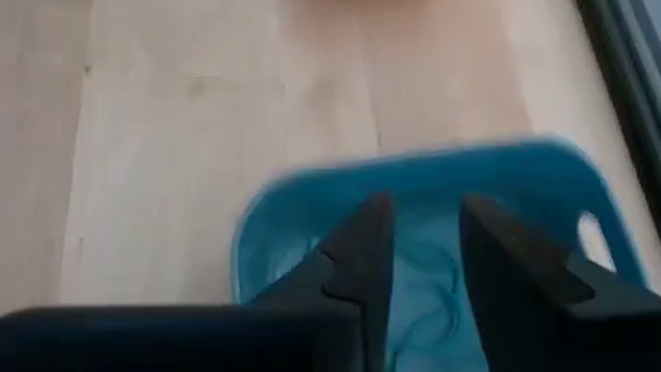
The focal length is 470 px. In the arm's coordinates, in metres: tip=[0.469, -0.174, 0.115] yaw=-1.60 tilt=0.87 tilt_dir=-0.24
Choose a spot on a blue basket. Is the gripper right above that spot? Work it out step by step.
Blue basket: pixel (554, 178)
Spot straight below the gripper: (346, 289)
Error right in the image ≈ 0.084 m
Error up in the image ≈ 0.044 m
Image right, in the arm's axes = (cos(yaw), sin(yaw)) = (cos(-1.60), sin(-1.60)) = (-0.029, -1.000)
Image up, in the arm's axes = (-sin(yaw), cos(yaw)) = (1.000, -0.029)
Move = error right * image right + error up * image up = 0.084 * (-0.029, -1.000) + 0.044 * (1.000, -0.029) = (0.042, -0.085) m
Target = tip + move = (0.469, -0.174) + (0.042, -0.085) = (0.511, -0.259) m
Distance to move = sqrt(0.042^2 + (-0.085)^2) = 0.095 m
Lined up (within 0.02 m)? 0.095 >= 0.02, so no
